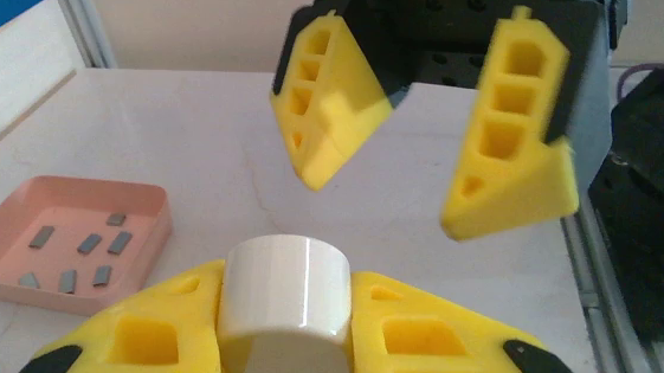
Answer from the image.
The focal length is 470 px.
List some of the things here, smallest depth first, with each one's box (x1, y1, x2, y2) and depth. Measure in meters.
small gray block: [92, 265, 112, 287]; 0.440 m
small gray block: [59, 270, 77, 294]; 0.442 m
small gray block: [18, 272, 40, 289]; 0.447 m
small gray block: [108, 231, 133, 255]; 0.467 m
small gray block: [77, 233, 102, 255]; 0.476 m
small gray block: [28, 226, 54, 249]; 0.494 m

